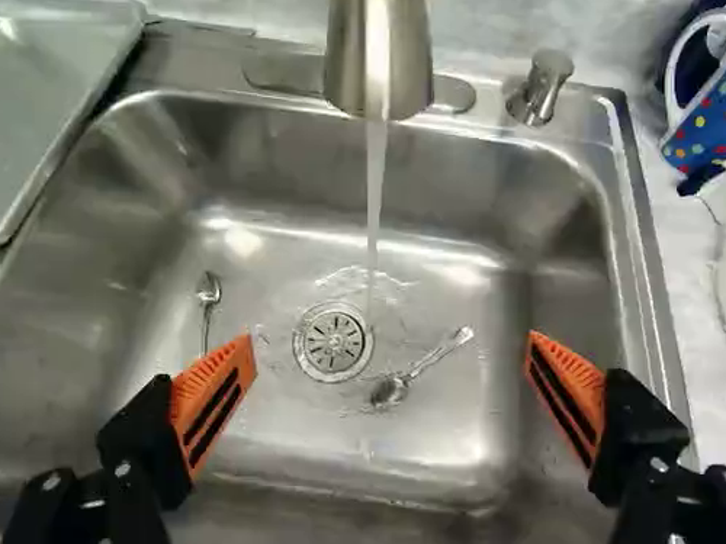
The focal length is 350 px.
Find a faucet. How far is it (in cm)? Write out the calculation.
Position in the image: (379, 55)
Edge pixels: (330, 10), (426, 10)
Size in pixels = 426 - 330 = 96 px
Actual size ≈ 4.2 cm
Distance = focal length × actual size / size in pixels = 350 × 4.2 / 96 = 15.3 cm
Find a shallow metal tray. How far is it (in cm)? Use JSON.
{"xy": [15, 70], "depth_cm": 36.2}
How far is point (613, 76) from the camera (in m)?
0.412
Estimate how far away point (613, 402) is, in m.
0.117
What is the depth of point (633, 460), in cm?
10.8
